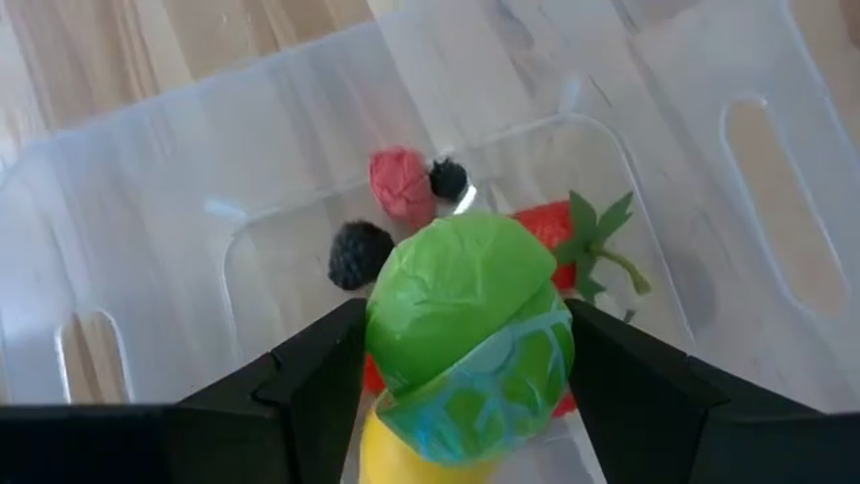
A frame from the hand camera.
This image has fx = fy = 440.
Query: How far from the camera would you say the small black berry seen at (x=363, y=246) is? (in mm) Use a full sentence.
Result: The estimated depth of the small black berry seen at (x=363, y=246) from the camera is 152 mm.
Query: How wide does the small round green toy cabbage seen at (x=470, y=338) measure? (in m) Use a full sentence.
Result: The small round green toy cabbage seen at (x=470, y=338) is approximately 0.042 m in width.
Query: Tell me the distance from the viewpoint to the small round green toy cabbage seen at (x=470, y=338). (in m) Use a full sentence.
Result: The small round green toy cabbage seen at (x=470, y=338) is at a depth of 0.085 m.
